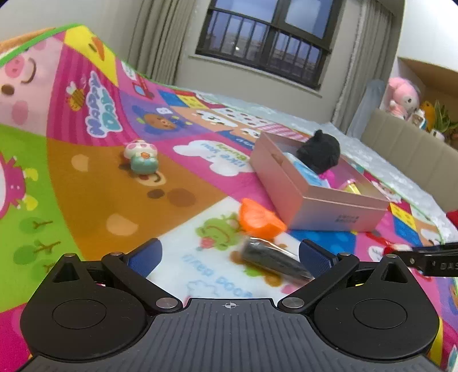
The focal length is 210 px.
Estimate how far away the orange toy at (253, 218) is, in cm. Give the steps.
Real size ≈ 5.0 cm
Edges: (239, 210), (279, 234)
Size in the image = √((279 - 239)² + (234 - 210)²) = 47 px
Depth = focal length × real size / size in the image = 210 × 5.0 / 47 = 22.3 cm
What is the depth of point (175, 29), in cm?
145.2
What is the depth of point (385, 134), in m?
1.225
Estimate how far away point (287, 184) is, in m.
0.271
